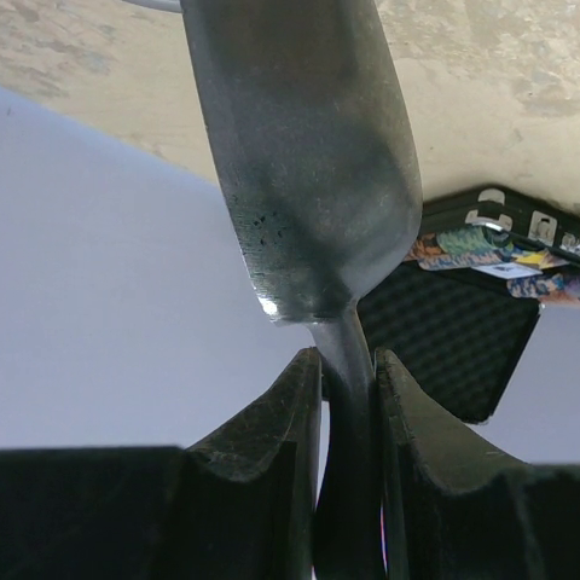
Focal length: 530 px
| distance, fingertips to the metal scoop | 0.085 m |
